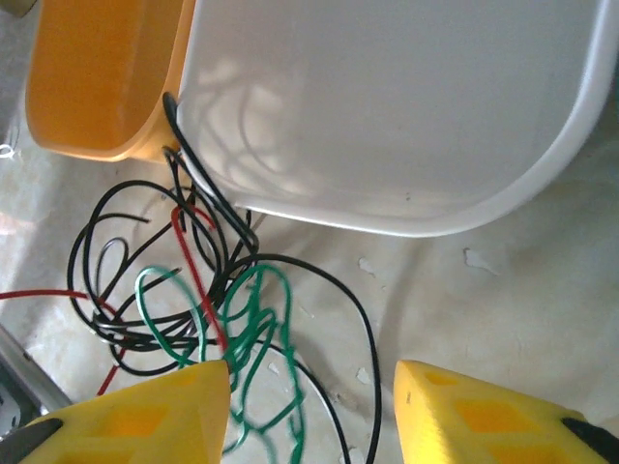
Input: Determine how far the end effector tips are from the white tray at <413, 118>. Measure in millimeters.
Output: I'd put it at 137 mm.
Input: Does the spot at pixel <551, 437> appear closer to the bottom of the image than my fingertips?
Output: Yes.
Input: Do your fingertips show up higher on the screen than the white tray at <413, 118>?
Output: No.
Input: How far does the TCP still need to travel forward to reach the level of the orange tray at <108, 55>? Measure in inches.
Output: About 10.2 in.
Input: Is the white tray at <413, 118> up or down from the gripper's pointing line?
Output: Move up.
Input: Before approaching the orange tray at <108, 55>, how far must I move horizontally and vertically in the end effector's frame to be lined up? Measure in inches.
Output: It's 6.2 in left and 2.8 in up.
